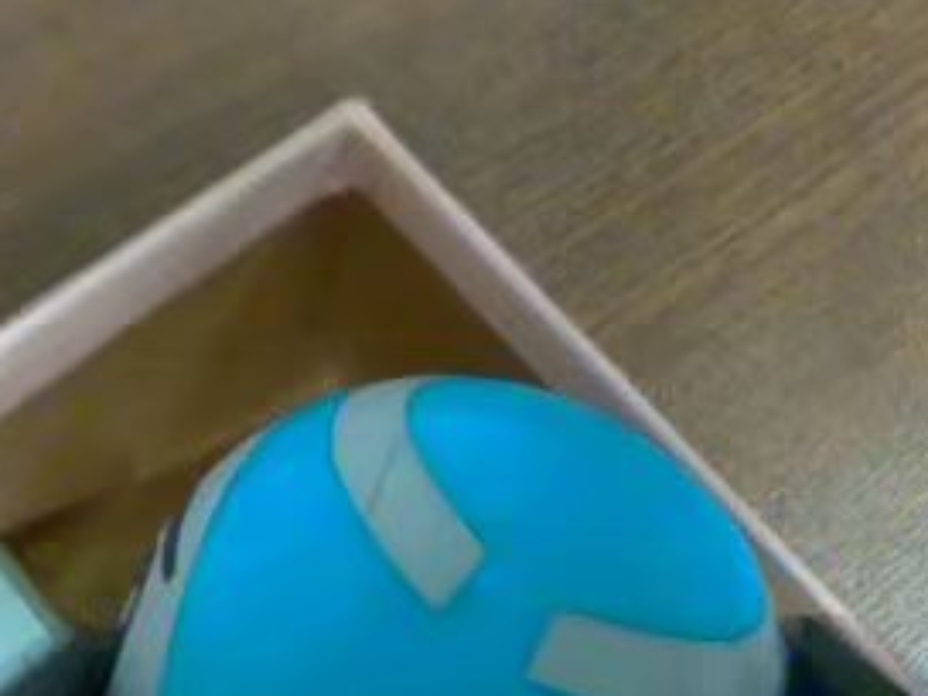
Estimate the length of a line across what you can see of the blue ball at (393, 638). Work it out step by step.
Physical span ≈ 4.9 cm
Edge pixels: (127, 638), (779, 638)
Span in the image = 779 − 127 = 652 px
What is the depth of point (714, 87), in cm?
26.5
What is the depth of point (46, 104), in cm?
24.0
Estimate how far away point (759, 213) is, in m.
0.251
